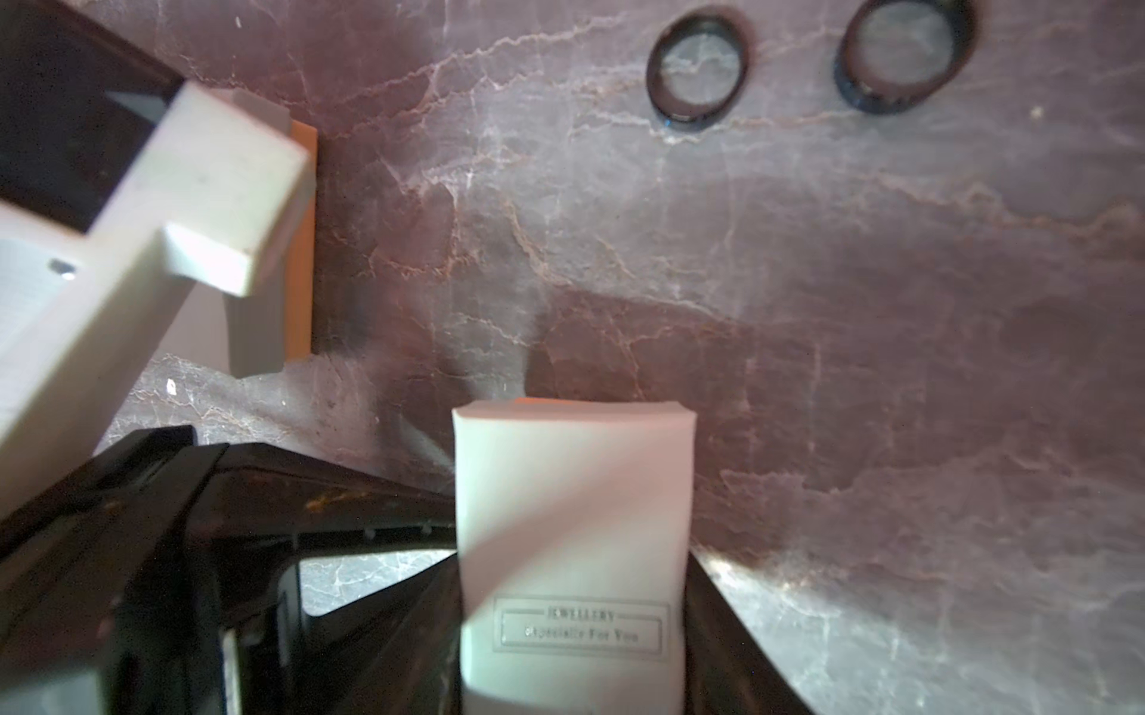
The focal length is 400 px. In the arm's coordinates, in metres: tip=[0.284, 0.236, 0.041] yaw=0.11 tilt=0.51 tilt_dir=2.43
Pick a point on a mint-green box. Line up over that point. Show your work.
Mint-green box: pixel (571, 469)
Where the gripper would land: (566, 578)
Gap right in the picture ≈ 0.004 m
Gap up in the picture ≈ 0.030 m
Picture right, in the arm's axes = (cos(yaw), sin(yaw)) = (cos(0.11), sin(0.11)) = (0.994, 0.110)
Picture up, in the arm's axes = (-sin(yaw), cos(yaw)) = (-0.110, 0.994)
Move = gap right × picture right + gap up × picture up = 0.004 × (0.994, 0.110) + 0.030 × (-0.110, 0.994) = (0.001, 0.030) m
Target = tip + move = (0.284, 0.236) + (0.001, 0.030) = (0.285, 0.266) m
Distance to move = √(0.001² + 0.030²) = 0.030 m
Lined up before moving (within 0.02 m)? 0.030 ≥ 0.02, so no
